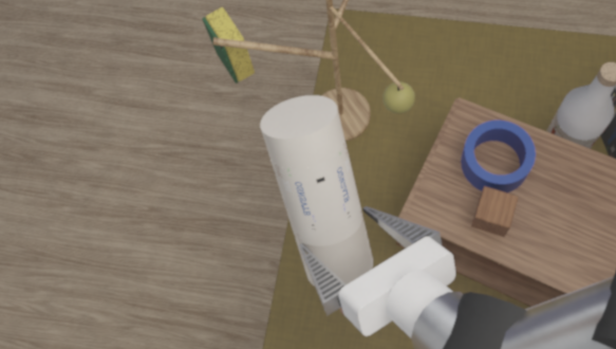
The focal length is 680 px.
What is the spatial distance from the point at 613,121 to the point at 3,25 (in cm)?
212.7

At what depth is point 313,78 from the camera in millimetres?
2266

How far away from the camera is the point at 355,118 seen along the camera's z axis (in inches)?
50.40

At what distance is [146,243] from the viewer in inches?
83.30

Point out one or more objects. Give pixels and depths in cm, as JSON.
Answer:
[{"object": "bottle", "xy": [588, 108], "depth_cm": 102.1}, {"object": "ball", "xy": [398, 98], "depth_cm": 89.4}]

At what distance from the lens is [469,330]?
606mm

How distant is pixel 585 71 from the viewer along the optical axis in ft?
4.220

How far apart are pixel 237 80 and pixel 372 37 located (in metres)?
0.340

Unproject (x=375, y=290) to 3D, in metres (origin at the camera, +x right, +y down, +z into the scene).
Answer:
(0.070, 0.119, 0.705)

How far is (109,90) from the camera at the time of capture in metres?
2.324

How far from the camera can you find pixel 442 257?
72.3 cm

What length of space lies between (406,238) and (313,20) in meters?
1.685

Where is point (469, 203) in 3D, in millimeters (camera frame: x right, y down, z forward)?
(248, 44, 1049)

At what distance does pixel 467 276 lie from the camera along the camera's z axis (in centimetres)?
116.4

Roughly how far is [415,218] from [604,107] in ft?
1.064
